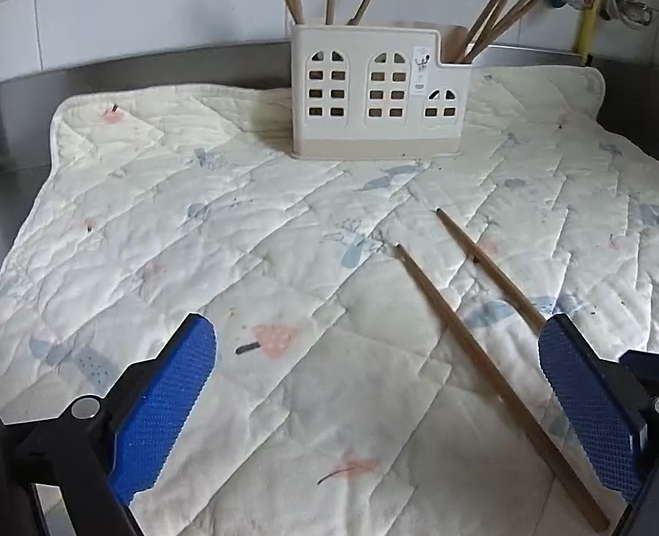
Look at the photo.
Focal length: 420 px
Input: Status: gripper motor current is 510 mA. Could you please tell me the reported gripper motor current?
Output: The reported gripper motor current is 510 mA.
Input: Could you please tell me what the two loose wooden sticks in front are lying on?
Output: A white quilted mat
Input: In the actual world, the quilted mat at <250, 237> is how far from the white utensil holder at <374, 93>?
Output: 19.9 cm
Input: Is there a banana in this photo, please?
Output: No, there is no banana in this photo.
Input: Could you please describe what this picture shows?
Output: A gripper with blue pads is over a pale quilted mat with faded prints, where two wooden sticks lie in front of a white plastic holder with more sticks in it.
